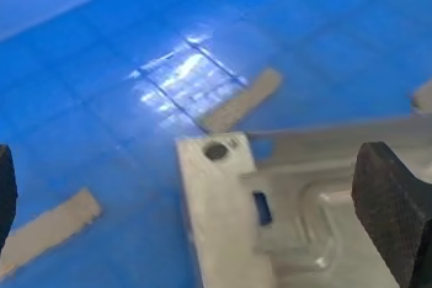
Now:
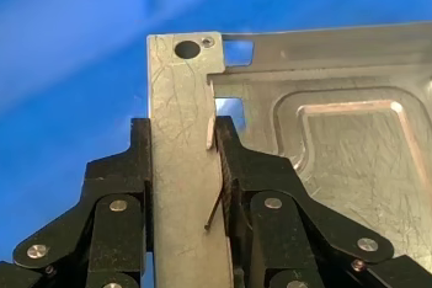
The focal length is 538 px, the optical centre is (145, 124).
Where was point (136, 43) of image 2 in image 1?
out of view
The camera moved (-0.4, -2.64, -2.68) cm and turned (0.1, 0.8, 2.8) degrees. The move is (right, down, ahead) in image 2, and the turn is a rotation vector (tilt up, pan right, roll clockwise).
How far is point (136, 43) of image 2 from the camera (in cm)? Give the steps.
Match in image 1: out of view, so can't triangulate
Depth by eye ≈ 31.9 cm
